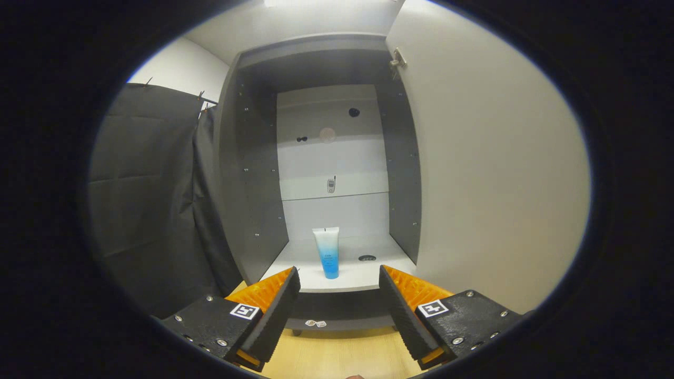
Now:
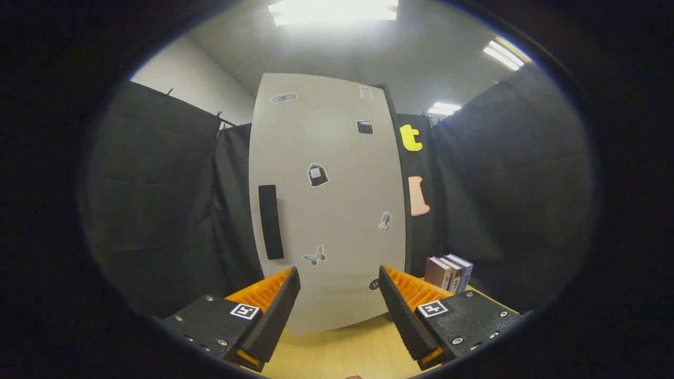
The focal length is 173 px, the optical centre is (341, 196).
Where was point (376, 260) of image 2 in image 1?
hidden
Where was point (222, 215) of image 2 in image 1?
[204, 202]
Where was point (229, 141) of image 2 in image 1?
[211, 121]
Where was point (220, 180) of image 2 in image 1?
[200, 163]
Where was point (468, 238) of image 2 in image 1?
hidden
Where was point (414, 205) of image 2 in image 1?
hidden
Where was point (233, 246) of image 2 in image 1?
[218, 238]
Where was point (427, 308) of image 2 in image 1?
on the gripper
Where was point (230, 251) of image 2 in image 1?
[216, 244]
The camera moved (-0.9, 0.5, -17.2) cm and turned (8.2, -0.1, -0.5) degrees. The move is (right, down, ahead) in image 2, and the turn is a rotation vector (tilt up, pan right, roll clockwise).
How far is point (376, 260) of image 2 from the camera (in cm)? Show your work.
Match in image 1: hidden, so can't triangulate
Depth ~ 34.6 cm
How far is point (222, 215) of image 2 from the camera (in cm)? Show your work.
Match in image 1: (204, 202)
Lens distortion: too large to triangulate
Depth ~ 88.8 cm
